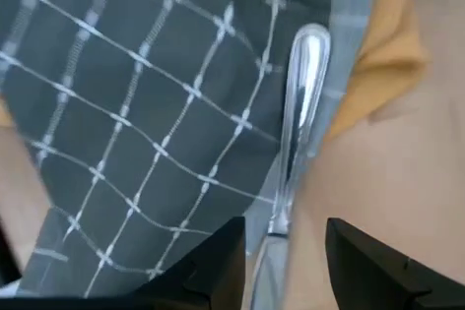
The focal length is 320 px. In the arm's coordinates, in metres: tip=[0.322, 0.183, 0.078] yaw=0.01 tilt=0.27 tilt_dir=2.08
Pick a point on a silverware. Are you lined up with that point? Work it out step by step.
Silverware: at (311, 42)
Where the gripper would land: (296, 192)
Offset right in the picture ≈ 0.007 m
Offset up in the picture ≈ 0.079 m
Picture right, in the arm's axes = (cos(yaw), sin(yaw)) = (cos(0.01), sin(0.01)) = (1.000, 0.010)
Picture up, in the arm's axes = (-sin(yaw), cos(yaw)) = (-0.010, 1.000)
Move = offset right × picture right + offset up × picture up = 0.007 × (1.000, 0.010) + 0.079 × (-0.010, 1.000) = (0.006, 0.079) m
Target = tip + move = (0.322, 0.183) + (0.006, 0.079) = (0.328, 0.262) m
Distance to move = √(0.006² + 0.079²) = 0.079 m
Lined up (within 0.02 m)? 0.079 ≥ 0.02, so no
